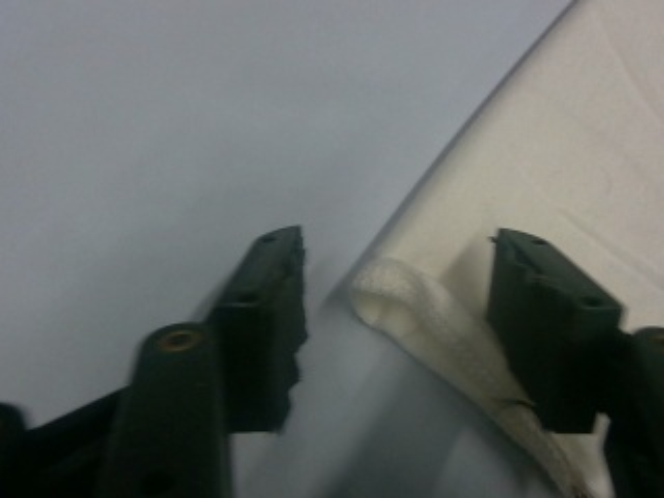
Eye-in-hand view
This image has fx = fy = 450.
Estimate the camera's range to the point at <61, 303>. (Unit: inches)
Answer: 4.2 in
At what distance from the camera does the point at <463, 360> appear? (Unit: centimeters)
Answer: 9.3 cm
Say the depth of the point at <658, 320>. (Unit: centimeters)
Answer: 10.8 cm
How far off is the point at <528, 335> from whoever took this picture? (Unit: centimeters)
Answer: 7.7 cm
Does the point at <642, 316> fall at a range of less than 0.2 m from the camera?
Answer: yes
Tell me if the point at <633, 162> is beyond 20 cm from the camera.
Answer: no
